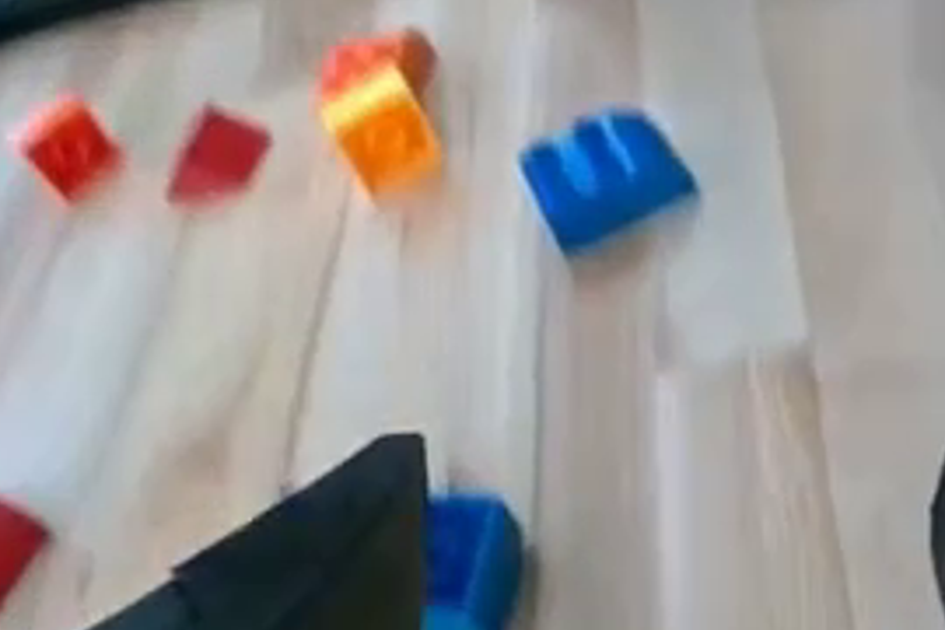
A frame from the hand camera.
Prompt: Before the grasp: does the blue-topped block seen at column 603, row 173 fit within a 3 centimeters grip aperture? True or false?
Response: false

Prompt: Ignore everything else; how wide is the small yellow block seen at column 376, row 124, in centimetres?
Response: 3.1 centimeters

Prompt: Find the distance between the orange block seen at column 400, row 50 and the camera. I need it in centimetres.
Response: 43.7 centimeters

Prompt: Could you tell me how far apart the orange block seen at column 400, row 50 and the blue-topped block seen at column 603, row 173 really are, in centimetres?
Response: 12.8 centimeters

